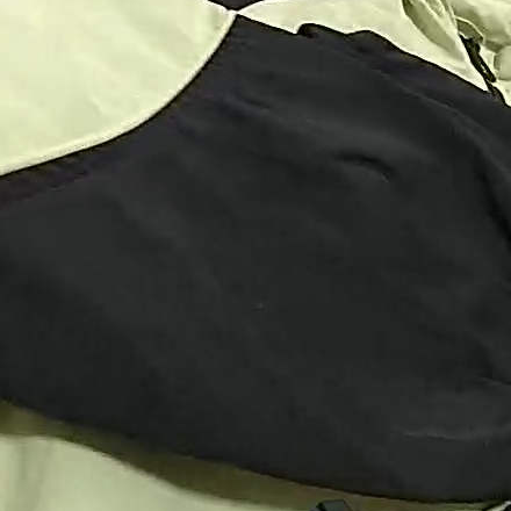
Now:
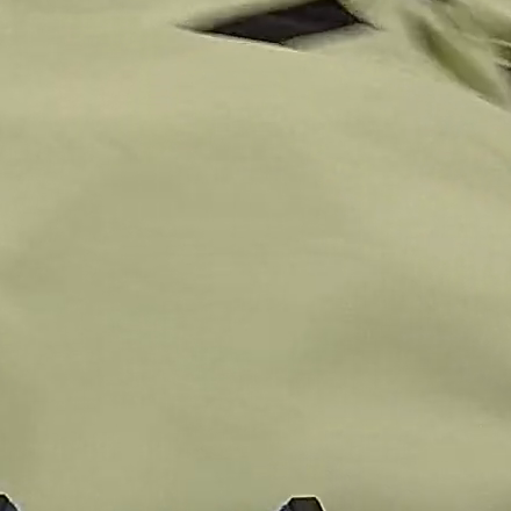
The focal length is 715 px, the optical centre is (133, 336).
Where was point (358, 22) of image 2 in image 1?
out of view
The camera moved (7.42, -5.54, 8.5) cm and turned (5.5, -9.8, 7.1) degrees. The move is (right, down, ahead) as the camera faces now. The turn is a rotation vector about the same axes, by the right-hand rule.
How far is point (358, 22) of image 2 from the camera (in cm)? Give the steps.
Same point in image 1: out of view, so can't triangulate
Depth by eye ≈ 22.8 cm
